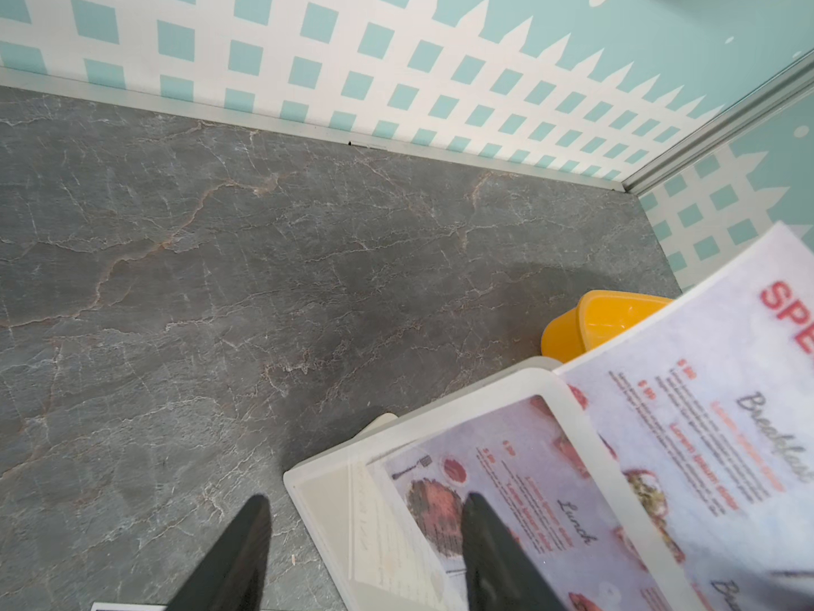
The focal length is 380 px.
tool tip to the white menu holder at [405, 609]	7.1in
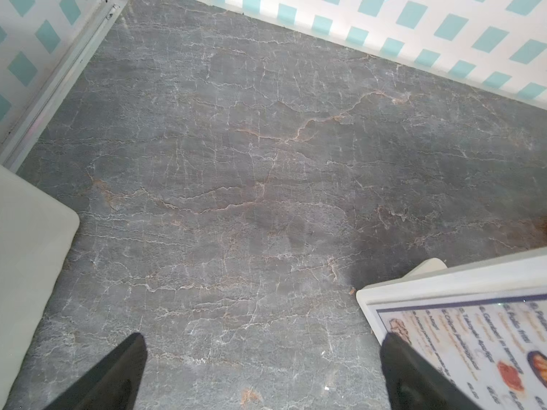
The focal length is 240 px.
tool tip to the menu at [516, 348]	5.8in
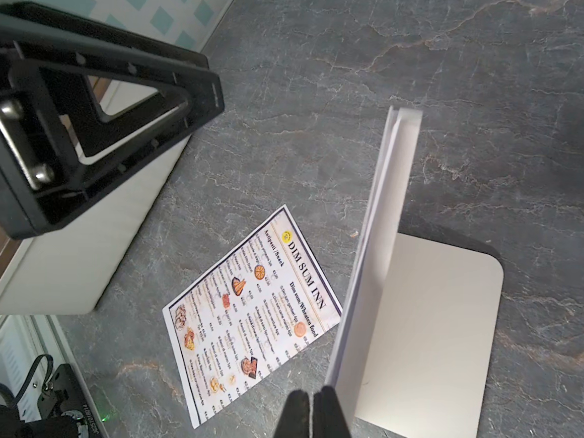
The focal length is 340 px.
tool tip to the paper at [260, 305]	11.3in
